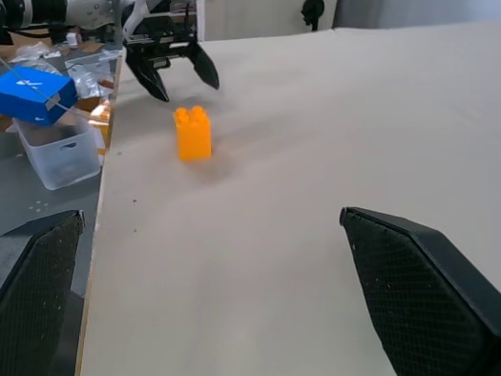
A ruler laid along the orange block at pixel column 193, row 124 would read about 0.044m.
The span of the orange block at pixel column 193, row 124 from edge to edge is 0.030m.
